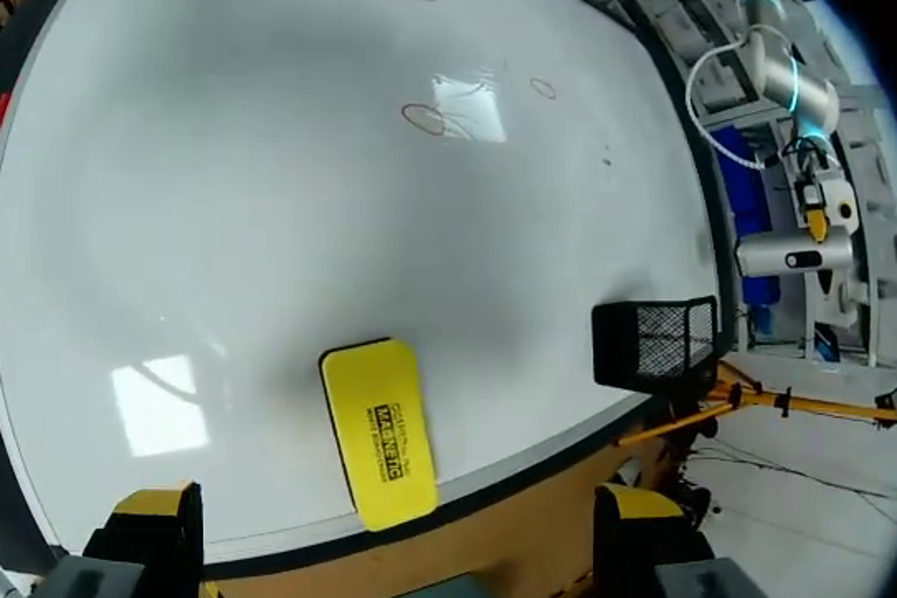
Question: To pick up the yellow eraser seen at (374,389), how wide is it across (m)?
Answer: 0.049m

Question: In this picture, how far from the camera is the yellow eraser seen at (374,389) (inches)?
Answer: 7.0in

